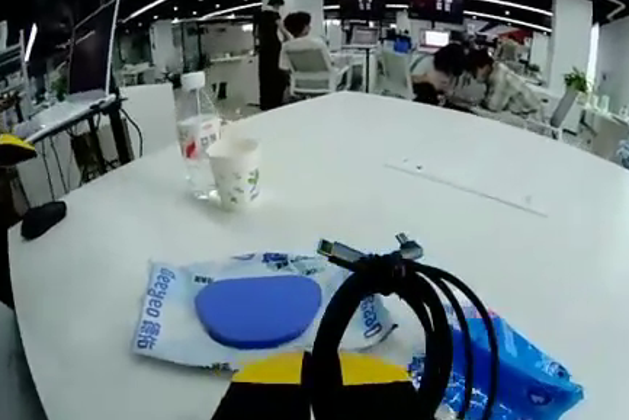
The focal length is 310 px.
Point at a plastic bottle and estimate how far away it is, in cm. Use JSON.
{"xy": [195, 112], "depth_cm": 36.7}
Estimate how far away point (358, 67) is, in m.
3.419
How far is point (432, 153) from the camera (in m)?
0.579
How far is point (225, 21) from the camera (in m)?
4.723
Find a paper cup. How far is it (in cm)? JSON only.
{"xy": [234, 156], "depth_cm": 35.3}
